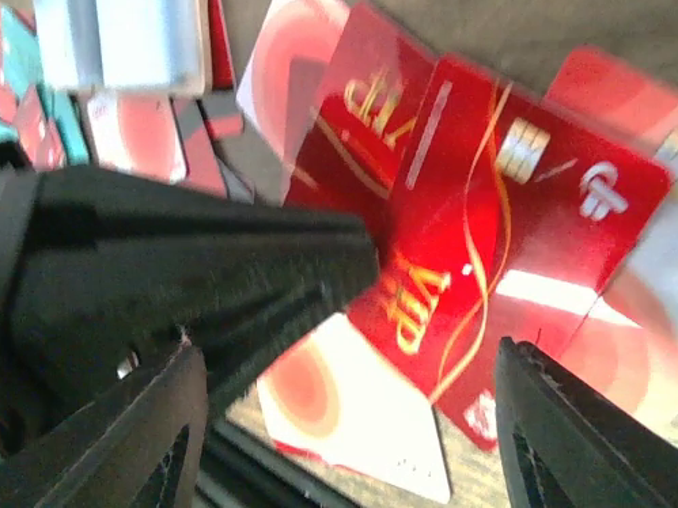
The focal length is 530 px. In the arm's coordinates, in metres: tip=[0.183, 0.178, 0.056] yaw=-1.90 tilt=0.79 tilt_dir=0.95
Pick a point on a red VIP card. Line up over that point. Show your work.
Red VIP card: at (521, 208)
Where the gripper would land: (479, 297)
Error right in the image ≈ 0.010 m
Error up in the image ≈ 0.024 m
Image right, in the arm's axes = (cos(yaw), sin(yaw)) = (cos(-1.90), sin(-1.90)) = (-0.323, -0.946)
Image up, in the arm's axes = (-sin(yaw), cos(yaw)) = (0.946, -0.323)
Move = error right × image right + error up × image up = 0.010 × (-0.323, -0.946) + 0.024 × (0.946, -0.323) = (0.019, -0.017) m
New position = tip + move = (0.183, 0.178) + (0.019, -0.017) = (0.202, 0.161) m
Length of the move = √(0.019² + (-0.017)²) = 0.025 m
Lined up to begin with (within 0.02 m)? 0.025 ≥ 0.02, so no
